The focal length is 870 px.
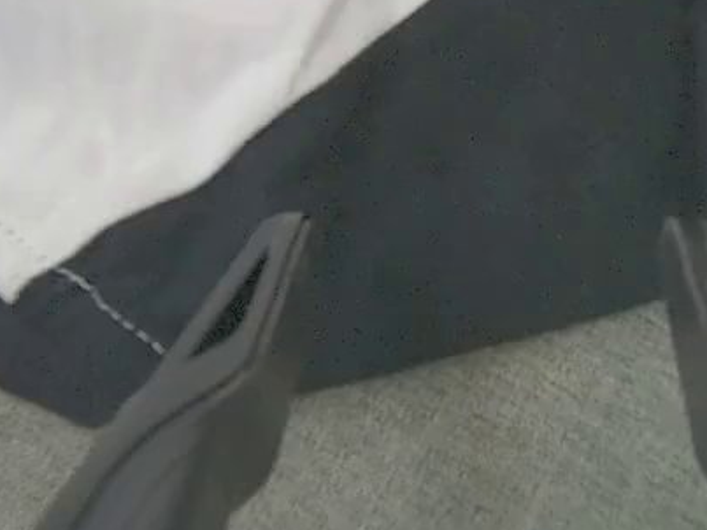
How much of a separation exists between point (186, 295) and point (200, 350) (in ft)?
0.148

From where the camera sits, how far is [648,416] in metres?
0.130

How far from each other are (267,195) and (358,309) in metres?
0.021

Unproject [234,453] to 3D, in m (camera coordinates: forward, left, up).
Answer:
(0.084, 0.010, -0.017)

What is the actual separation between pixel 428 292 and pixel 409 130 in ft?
0.079

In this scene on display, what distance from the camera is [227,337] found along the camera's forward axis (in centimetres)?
9.2

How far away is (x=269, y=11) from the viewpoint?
0.134 meters

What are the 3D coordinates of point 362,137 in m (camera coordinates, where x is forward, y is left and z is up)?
(0.130, -0.001, 0.019)

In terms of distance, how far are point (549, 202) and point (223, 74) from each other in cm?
5.3

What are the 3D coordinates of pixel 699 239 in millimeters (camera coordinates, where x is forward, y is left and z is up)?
(100, -41, 3)

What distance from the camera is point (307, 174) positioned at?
0.130 metres

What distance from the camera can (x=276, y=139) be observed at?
0.130 meters

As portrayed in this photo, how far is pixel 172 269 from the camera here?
0.134 meters

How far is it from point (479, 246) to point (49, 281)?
64 mm

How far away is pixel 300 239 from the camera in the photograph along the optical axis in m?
0.102

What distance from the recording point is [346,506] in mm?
138

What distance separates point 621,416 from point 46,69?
0.103 metres

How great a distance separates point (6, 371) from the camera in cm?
14.2
